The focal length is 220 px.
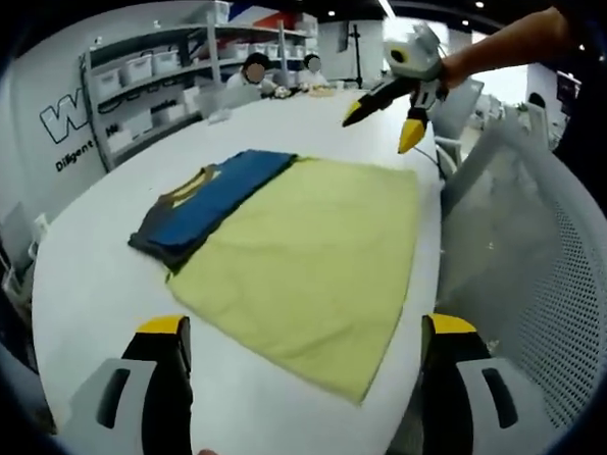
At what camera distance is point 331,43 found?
393.0 cm

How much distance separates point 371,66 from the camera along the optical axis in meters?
4.092

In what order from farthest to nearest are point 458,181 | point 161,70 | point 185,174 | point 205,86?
point 205,86 → point 161,70 → point 185,174 → point 458,181

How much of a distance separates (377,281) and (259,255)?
0.134 m

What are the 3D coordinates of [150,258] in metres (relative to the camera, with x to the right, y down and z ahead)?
(-0.221, 0.047, 0.255)

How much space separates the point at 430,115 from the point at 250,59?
1.897 metres

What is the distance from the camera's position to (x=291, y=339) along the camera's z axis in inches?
6.67

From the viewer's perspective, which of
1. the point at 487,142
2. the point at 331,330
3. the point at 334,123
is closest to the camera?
the point at 331,330

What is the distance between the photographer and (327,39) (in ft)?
12.746

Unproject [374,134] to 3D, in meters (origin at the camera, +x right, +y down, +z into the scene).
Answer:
(0.203, -0.265, 0.554)

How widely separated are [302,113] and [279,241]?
2.471 ft

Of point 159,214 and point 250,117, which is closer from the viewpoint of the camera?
point 159,214

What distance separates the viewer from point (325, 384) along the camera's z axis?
137mm

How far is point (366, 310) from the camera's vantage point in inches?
7.21

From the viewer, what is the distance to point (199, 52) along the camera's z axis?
6.630ft

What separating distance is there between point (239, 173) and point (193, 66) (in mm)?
2284

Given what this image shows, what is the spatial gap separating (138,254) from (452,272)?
431 millimetres

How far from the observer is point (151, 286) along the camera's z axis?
0.218 m

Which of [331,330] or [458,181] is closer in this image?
[331,330]

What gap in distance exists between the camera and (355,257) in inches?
9.16

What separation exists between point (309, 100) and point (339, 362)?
1.310 meters

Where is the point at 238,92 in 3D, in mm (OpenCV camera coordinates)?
(-501, -1013, 1355)
